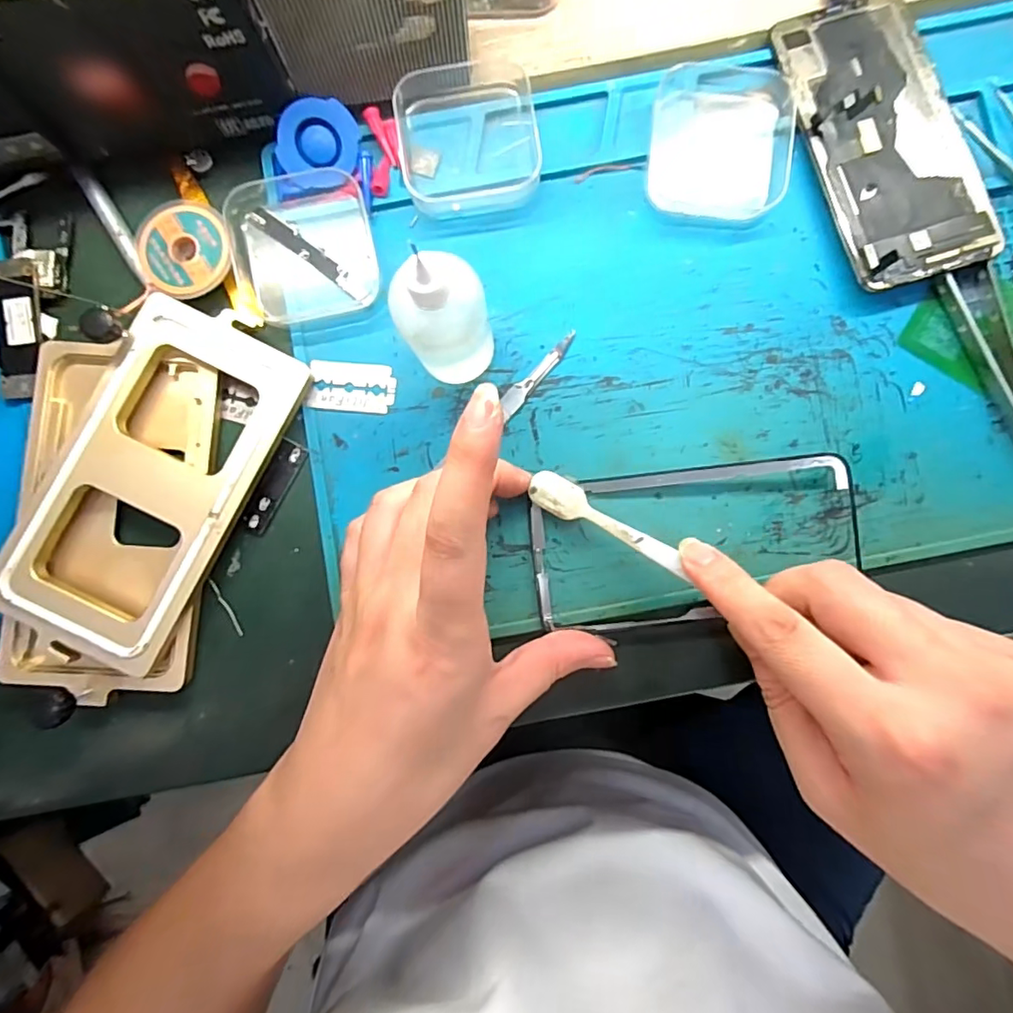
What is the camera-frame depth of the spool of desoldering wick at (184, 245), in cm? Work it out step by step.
Opposite edges: (184, 201), (184, 301)
Real span across the view ≈ 4.6 cm
Apparent span = 301 - 201 = 100 px
Focal length ≈ 540 px
Depth = focal length × real span / apparent span = 540 × 4.6 / 100 = 24.8 cm
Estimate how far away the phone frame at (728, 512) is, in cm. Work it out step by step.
Opposite edges: (531, 560), (857, 520)
Real span across the view ≈ 14.6 cm
Apparent span = √((857 - 531)² + (560 - 520)²) = 328 px
Depth = focal length × real span / apparent span = 540 × 14.6 / 328 = 24.0 cm
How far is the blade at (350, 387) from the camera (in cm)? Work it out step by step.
Opposite edges: (310, 386), (396, 392)
Real span across the view ≈ 4.0 cm
Apparent span = √((396 - 310)² + (392 - 386)²) = 86 px
Depth = focal length × real span / apparent span = 540 × 4.0 / 86 = 25.1 cm
